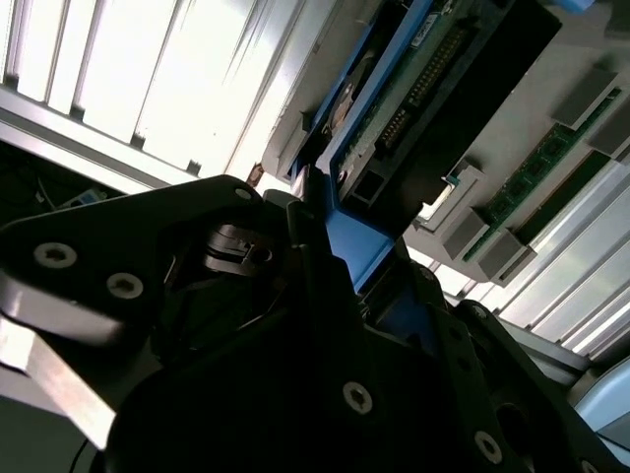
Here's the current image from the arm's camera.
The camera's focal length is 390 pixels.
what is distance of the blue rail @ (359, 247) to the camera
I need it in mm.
Around 124 mm.
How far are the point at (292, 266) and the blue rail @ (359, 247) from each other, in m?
Around 0.035 m.
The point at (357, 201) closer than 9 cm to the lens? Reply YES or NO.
NO.
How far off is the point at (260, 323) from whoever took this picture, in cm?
Around 7.9 cm.
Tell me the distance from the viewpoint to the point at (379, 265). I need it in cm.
Around 13.4 cm.
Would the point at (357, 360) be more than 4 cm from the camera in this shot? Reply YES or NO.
YES.
